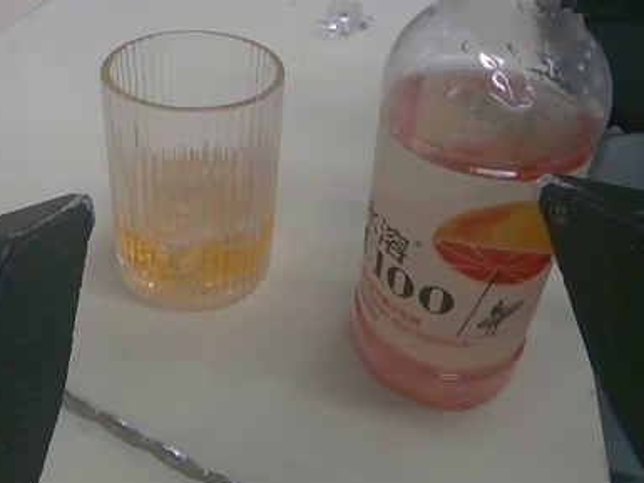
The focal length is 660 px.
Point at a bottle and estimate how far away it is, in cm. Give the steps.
Position in the image: (495, 79)
Opposite edges: (387, 66), (609, 103)
Size in the image = √((609 − 387)² + (103 − 66)²) = 225 px
Real size ≈ 5.9 cm
Distance = focal length × real size / size in the image = 660 × 5.9 / 225 = 17.3 cm
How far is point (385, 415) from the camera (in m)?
0.229
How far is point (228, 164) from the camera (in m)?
0.233
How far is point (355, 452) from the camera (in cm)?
21.6
